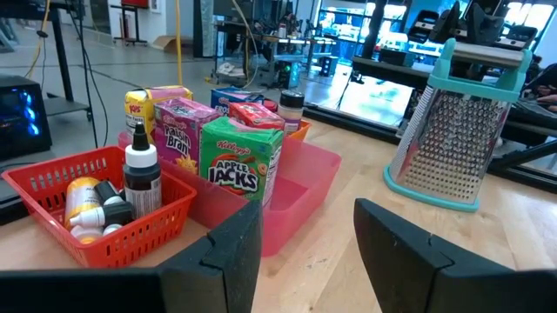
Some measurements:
The axial distance from the jaws to the red box at column 250, row 113 is 22.9 centimetres.
In the left-right direction, the orange tray at column 39, row 181 is displaced from the claw by 25.9 centimetres left.
Measured sideways from the fingers, the position of the red box at column 250, row 113 is 4.6 centimetres left.
